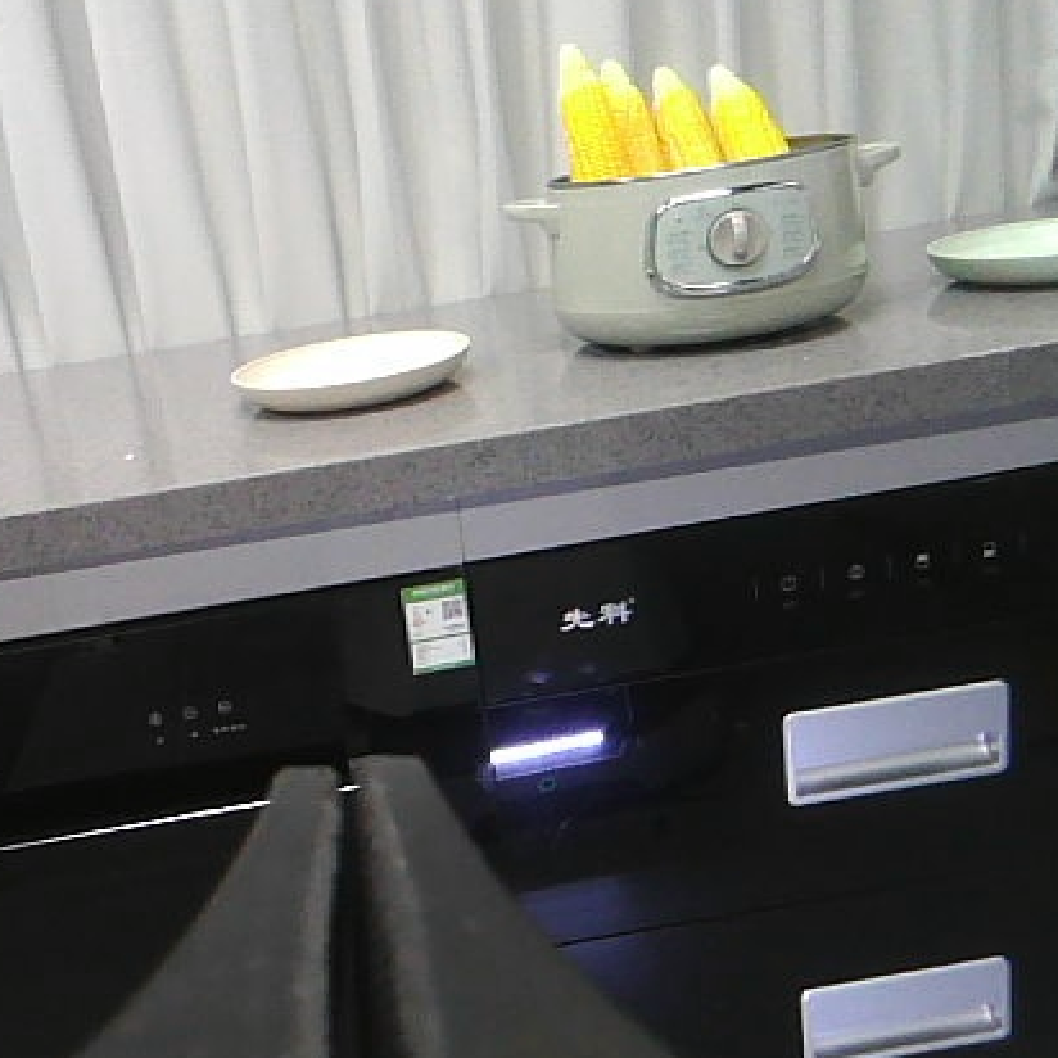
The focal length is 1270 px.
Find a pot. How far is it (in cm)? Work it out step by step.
Position in the image: (735, 250)
Endpoints: (700, 171), (730, 338)
Size in the image = √((730 − 700)² + (338 − 171)²) = 170 px
Real size ≈ 12.4 cm
Distance = focal length × real size / size in the image = 1270 × 12.4 / 170 = 92.6 cm
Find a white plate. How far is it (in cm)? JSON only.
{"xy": [969, 260], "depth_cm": 102.7}
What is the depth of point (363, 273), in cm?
145.5
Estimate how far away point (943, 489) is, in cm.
88.6
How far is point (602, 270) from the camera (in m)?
0.98
